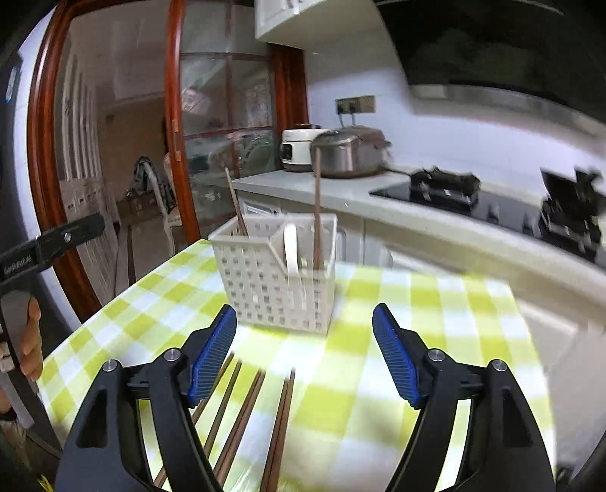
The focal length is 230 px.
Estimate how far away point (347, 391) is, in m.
0.229
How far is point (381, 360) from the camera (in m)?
0.262
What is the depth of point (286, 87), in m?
1.238
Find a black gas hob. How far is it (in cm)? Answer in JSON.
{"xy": [492, 204], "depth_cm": 41.4}
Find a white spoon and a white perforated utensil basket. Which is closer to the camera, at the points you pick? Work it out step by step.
White spoon: at (291, 246), depth ≈ 31.1 cm
White perforated utensil basket: at (277, 280), depth ≈ 28.1 cm
Depths: 28.1 < 31.1
Closer: white perforated utensil basket
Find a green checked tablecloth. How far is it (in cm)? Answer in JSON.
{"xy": [361, 353], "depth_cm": 27.7}
